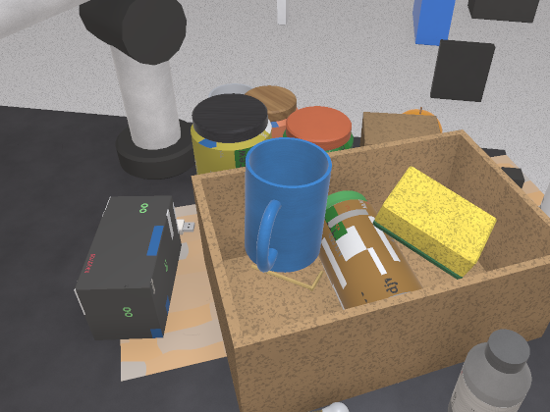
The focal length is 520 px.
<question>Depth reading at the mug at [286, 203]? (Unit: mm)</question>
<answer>428</answer>
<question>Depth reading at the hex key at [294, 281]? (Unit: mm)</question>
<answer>554</answer>
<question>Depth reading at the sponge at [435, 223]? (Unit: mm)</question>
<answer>465</answer>
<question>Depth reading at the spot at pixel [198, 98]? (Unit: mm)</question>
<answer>2490</answer>
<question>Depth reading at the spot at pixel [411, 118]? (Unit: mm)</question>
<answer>627</answer>
